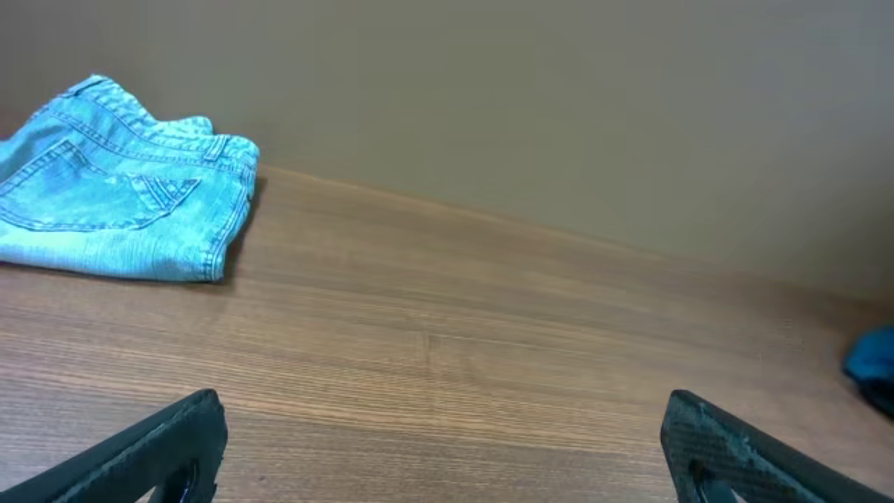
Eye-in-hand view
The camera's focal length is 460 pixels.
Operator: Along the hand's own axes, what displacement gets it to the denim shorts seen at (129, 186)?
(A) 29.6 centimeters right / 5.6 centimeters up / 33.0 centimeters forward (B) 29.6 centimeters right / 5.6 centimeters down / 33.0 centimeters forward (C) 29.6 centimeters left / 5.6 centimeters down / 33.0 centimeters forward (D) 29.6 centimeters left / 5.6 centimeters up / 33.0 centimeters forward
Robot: C
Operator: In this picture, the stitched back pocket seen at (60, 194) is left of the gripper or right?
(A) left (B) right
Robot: A
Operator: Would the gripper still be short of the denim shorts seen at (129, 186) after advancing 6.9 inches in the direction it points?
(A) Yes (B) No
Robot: A
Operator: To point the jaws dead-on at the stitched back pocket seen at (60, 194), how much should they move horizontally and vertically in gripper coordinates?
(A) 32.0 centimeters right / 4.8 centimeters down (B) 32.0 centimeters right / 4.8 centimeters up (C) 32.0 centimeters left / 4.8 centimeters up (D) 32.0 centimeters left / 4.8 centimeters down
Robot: D
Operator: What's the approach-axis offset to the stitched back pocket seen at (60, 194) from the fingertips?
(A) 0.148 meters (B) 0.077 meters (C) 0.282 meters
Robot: C
